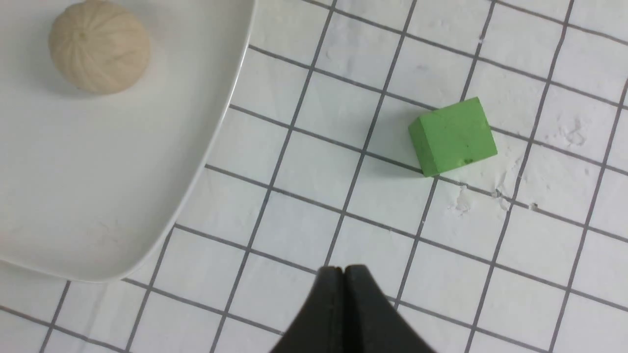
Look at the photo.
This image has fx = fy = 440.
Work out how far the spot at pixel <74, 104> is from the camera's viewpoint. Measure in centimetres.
Looks like 27.3 cm.
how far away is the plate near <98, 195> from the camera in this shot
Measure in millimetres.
The plate near <98, 195> sits about 267 mm away.
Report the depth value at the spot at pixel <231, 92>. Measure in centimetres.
Maybe 26.5 cm.
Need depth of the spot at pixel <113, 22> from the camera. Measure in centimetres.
Somewhere near 24.5 cm.
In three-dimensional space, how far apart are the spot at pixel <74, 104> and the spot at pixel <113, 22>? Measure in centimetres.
My estimate is 6.1 cm.
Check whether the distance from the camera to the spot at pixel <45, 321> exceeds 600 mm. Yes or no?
No
